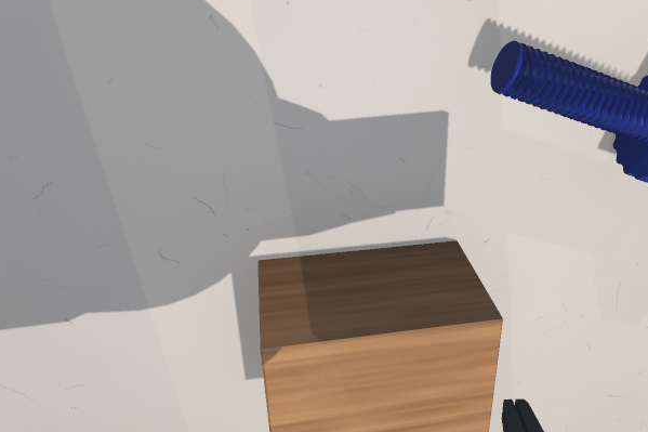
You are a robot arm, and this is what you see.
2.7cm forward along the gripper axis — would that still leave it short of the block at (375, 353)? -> Yes.
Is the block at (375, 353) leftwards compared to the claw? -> Yes.
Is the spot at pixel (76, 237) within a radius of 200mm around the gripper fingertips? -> Yes.
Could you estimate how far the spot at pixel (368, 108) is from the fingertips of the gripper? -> Around 9.9cm.
